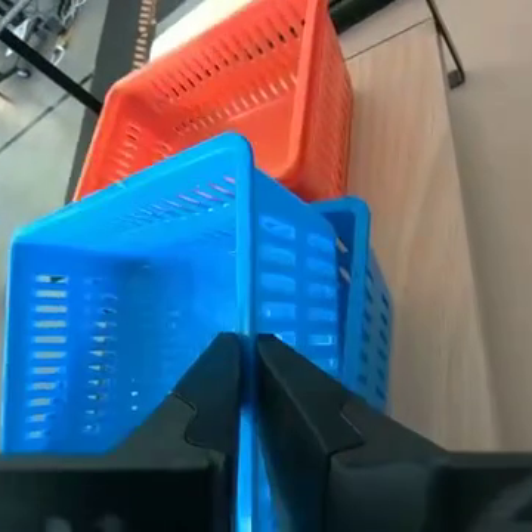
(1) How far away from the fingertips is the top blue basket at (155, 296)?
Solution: 4.5 in
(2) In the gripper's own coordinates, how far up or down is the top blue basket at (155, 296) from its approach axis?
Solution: down 1.2 in
